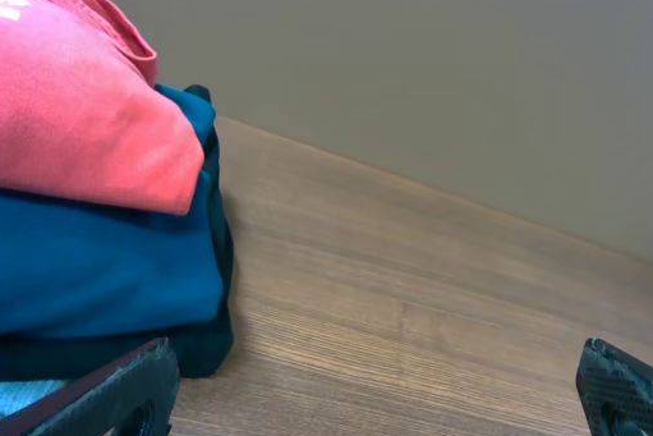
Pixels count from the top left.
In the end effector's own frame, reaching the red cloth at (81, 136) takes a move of 12.7 centimeters to the left, 2.5 centimeters up and 10.0 centimeters forward.
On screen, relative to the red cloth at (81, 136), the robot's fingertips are lower.
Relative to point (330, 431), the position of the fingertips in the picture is higher.
